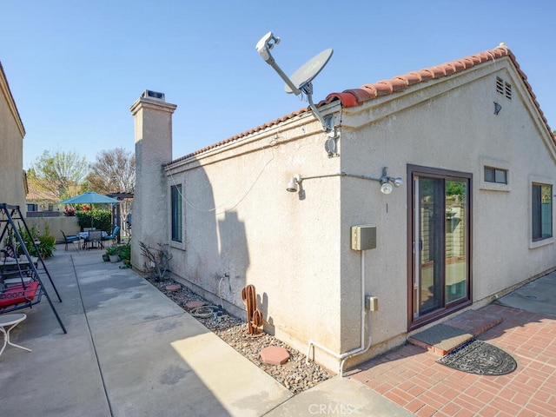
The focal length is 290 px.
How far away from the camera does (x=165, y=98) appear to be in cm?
1018

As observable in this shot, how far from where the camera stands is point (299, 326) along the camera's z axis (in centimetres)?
469

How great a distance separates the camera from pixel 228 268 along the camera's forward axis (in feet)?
21.8

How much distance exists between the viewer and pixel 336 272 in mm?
4020

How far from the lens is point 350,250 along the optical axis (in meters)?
4.09

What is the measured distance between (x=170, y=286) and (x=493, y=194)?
8.84 meters

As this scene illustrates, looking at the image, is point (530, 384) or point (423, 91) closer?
point (530, 384)

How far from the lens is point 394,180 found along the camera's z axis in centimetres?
432

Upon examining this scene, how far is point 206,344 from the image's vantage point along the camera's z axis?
5.02 m

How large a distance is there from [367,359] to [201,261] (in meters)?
4.95

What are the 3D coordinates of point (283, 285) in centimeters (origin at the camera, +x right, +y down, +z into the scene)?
(10, 132, 503)

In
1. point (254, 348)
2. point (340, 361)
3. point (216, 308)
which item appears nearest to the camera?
point (340, 361)

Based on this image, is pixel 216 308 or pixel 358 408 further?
pixel 216 308

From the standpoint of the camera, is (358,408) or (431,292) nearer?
(358,408)

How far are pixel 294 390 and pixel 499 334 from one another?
4.06 meters

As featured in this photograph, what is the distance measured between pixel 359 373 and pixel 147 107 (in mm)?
9700

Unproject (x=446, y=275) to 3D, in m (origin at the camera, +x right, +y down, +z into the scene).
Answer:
(3.28, 1.31, 5.68)

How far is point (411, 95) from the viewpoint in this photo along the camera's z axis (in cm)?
484

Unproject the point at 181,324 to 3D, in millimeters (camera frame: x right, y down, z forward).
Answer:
(-1951, 2336, 5898)

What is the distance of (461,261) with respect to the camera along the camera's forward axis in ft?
19.7

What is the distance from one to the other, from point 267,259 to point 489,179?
5.56 meters

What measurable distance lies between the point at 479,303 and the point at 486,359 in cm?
245

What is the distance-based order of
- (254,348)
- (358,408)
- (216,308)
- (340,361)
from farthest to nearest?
(216,308)
(254,348)
(340,361)
(358,408)
